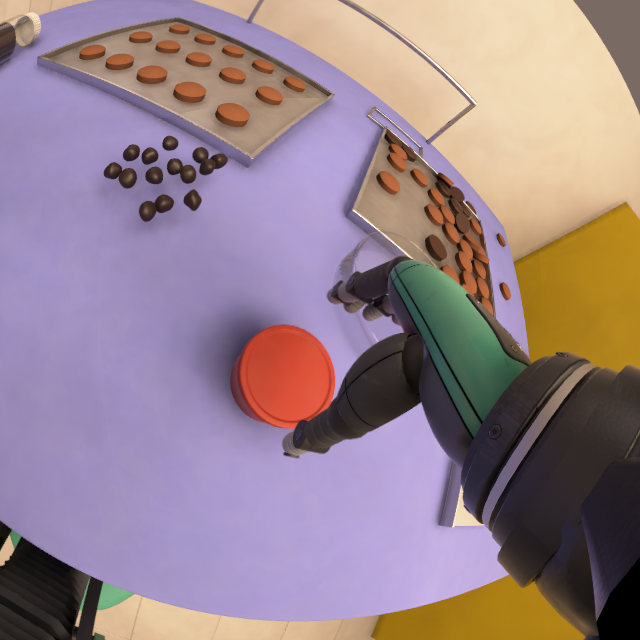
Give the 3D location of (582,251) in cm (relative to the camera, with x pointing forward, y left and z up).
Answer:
(103.9, -142.9, 37.3)

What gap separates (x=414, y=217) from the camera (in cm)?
58.0

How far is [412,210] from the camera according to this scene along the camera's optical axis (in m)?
0.588

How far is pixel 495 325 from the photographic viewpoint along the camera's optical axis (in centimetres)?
8.6

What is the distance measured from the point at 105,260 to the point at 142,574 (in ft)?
1.023

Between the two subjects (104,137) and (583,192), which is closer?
(104,137)

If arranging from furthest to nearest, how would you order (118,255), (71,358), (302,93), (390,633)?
(390,633) → (302,93) → (118,255) → (71,358)

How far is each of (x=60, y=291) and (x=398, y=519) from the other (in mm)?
485

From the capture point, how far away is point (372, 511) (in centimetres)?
29.6

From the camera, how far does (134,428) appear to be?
7.94 inches

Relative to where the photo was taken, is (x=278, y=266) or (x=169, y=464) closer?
(x=169, y=464)

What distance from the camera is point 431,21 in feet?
2.048

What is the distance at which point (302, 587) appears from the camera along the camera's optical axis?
0.216 m

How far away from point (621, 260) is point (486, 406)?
163.9cm

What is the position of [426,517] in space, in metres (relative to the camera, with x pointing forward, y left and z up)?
(0.336, -0.162, -0.300)

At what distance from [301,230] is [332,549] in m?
0.416

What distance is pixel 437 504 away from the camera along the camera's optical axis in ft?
1.167

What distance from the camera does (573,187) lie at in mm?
947

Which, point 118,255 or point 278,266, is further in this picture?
point 278,266

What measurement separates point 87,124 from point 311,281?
42.4 cm

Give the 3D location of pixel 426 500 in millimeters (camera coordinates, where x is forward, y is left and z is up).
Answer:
(347, -161, -273)

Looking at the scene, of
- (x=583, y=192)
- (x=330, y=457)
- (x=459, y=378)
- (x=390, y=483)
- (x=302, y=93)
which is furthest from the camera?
(x=583, y=192)

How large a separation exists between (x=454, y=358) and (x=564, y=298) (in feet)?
5.149
